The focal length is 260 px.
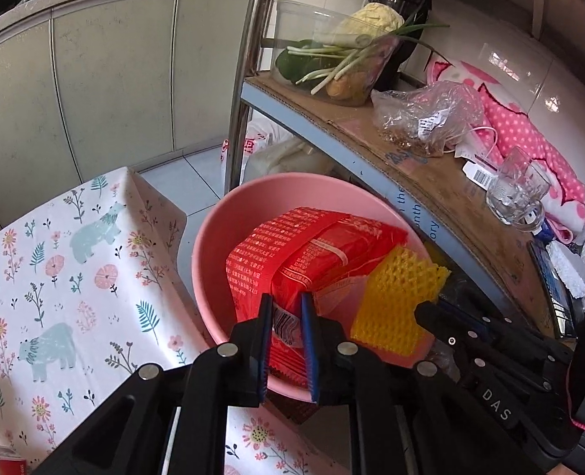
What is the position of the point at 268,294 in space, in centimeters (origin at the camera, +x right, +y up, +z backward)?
(-1.1, -2.6, -11.7)

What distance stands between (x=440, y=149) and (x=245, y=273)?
1.119ft

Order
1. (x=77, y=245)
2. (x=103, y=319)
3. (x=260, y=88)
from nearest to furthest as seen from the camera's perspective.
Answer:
(x=103, y=319)
(x=77, y=245)
(x=260, y=88)

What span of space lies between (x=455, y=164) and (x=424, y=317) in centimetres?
30.7

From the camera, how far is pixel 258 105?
1.369 feet

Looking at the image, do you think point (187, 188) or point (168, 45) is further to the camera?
point (187, 188)

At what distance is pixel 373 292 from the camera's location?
0.586 ft

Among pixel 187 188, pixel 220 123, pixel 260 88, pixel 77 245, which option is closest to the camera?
pixel 77 245

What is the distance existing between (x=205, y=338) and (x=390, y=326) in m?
0.13

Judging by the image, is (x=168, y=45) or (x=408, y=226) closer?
(x=408, y=226)

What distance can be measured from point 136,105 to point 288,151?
60.3cm

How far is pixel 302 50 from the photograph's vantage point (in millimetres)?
320

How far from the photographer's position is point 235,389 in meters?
0.07

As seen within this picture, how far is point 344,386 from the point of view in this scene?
0.217 ft

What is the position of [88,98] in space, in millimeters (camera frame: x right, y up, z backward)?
(-625, 430, -517)

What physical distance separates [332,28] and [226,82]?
2.334ft

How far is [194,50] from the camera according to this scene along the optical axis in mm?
657

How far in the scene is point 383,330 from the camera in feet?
0.57

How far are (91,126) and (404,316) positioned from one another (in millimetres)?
946

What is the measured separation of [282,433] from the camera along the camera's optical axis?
127mm

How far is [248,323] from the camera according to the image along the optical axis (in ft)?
0.31

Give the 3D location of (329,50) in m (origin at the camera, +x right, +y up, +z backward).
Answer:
(0.058, 0.283, -0.314)

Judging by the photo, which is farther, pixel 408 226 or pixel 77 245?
pixel 408 226
